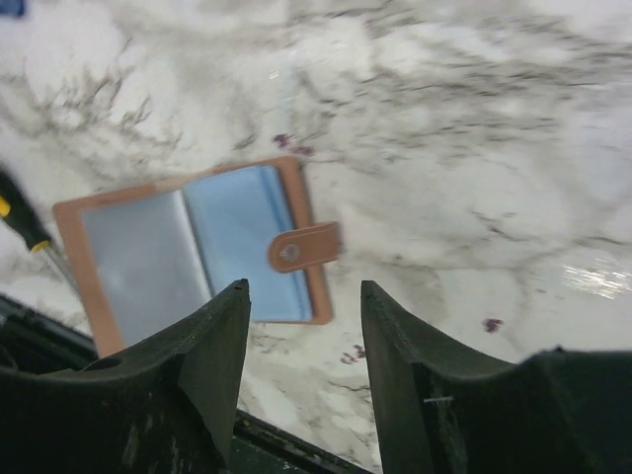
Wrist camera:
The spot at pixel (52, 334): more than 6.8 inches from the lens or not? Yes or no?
Yes
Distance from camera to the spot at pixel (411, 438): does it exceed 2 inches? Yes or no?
Yes
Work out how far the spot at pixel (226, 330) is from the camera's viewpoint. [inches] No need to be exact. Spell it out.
Four inches
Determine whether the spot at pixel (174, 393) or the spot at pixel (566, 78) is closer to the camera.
The spot at pixel (174, 393)
